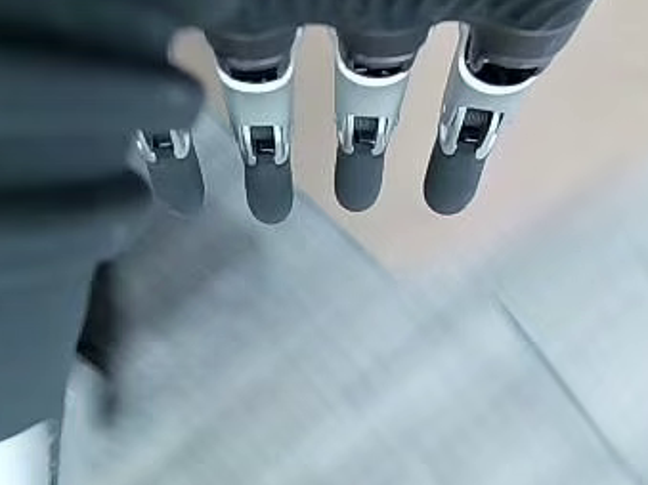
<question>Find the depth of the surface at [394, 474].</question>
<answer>64.0 cm</answer>
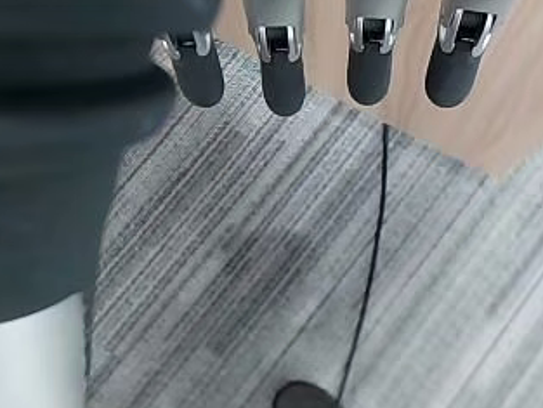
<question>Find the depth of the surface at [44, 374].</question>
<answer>7.3 cm</answer>
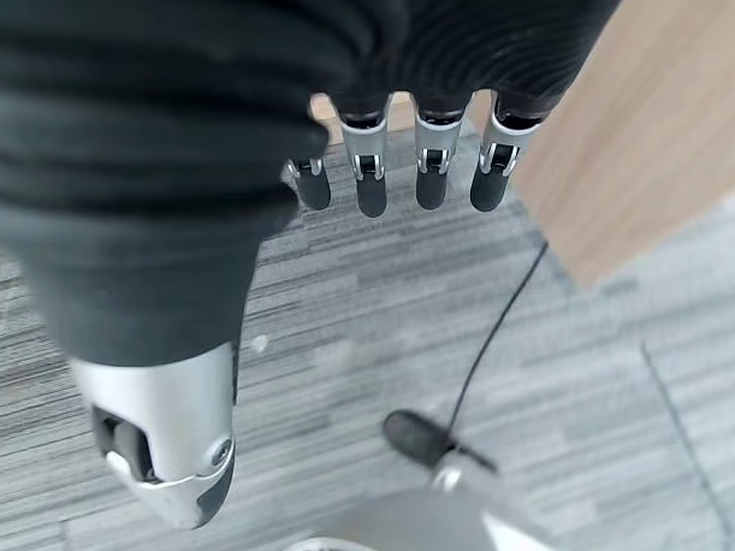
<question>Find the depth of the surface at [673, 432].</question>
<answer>59.1 cm</answer>
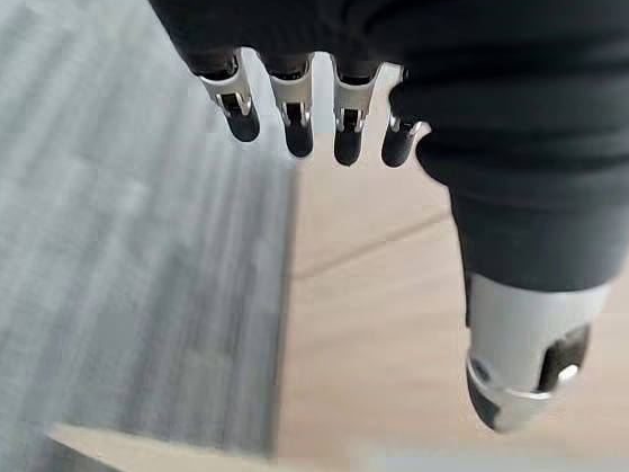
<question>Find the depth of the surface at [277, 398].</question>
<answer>75.0 cm</answer>
